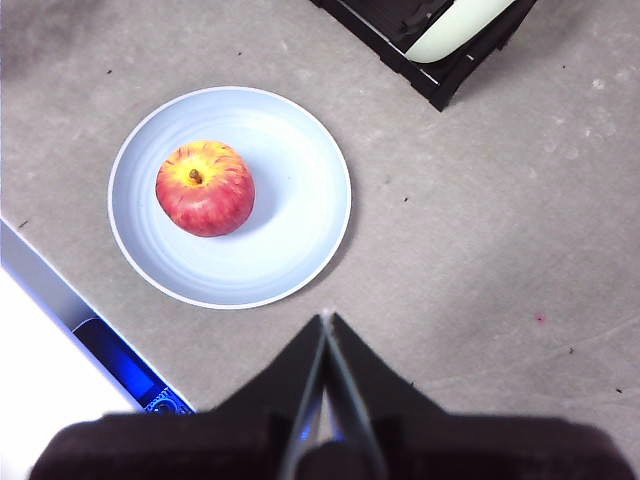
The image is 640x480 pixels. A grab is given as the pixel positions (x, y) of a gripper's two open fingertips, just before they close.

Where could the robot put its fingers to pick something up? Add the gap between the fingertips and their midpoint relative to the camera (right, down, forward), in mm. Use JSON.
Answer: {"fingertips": [[150, 211], [261, 176]], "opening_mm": 90, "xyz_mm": [-95, -36, 357]}

